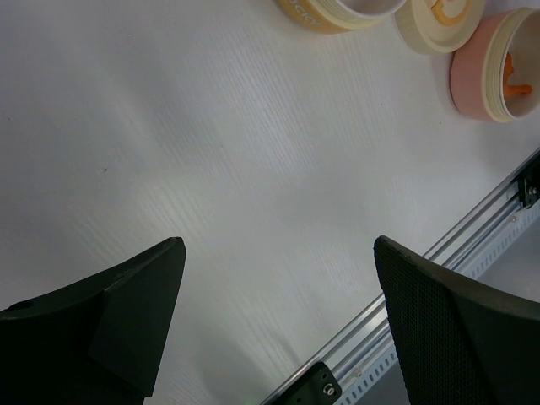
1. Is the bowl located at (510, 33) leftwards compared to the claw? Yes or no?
no
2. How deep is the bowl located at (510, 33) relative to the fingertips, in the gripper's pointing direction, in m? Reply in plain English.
Depth-wise, along the approach, the bowl located at (510, 33) lies in front of the fingers by 0.26 meters.
